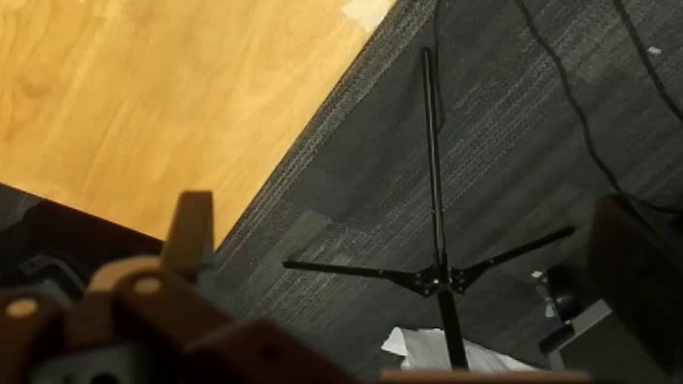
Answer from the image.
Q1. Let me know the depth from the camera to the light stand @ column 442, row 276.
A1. About 4.4 feet.

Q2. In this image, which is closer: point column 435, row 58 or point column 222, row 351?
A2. Point column 222, row 351.

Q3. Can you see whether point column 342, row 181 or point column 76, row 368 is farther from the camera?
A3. Point column 342, row 181.

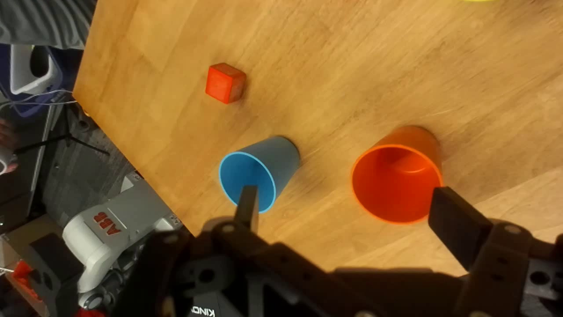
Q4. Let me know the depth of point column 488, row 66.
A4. About 0.9 feet.

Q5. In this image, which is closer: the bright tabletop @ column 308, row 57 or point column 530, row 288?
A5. Point column 530, row 288.

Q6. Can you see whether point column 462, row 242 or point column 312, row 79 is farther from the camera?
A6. Point column 312, row 79.

